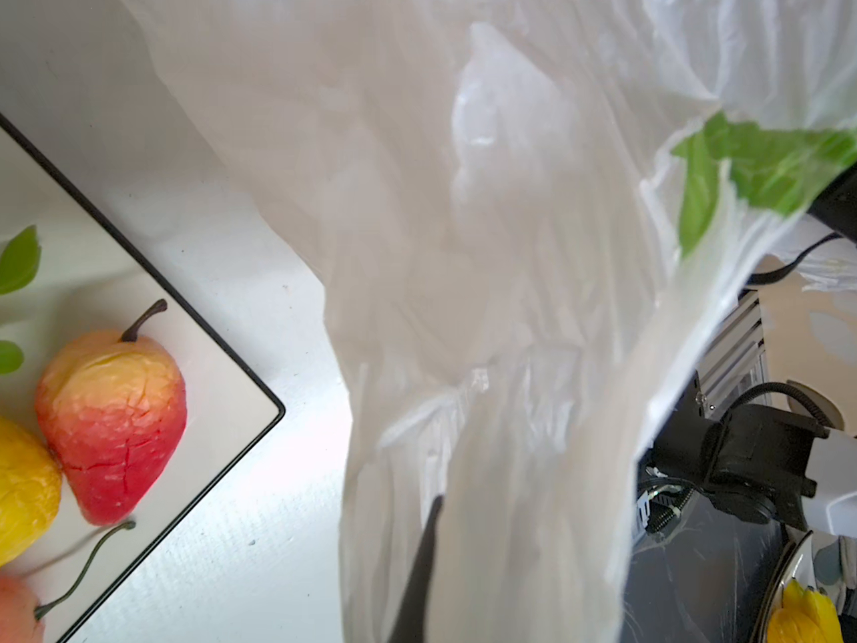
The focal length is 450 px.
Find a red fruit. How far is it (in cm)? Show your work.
Pixel: (111, 386)
Opposite edges: (88, 334), (156, 479)
Size in the image = sqrt((156 - 88)^2 + (479 - 334)^2) = 160 px
True size ≈ 6.1 cm
Depth = focal length * true size / size in the image = 450 * 6.1 / 160 = 17.2 cm
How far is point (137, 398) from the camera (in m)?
0.172
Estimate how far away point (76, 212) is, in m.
0.196
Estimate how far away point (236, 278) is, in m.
0.242
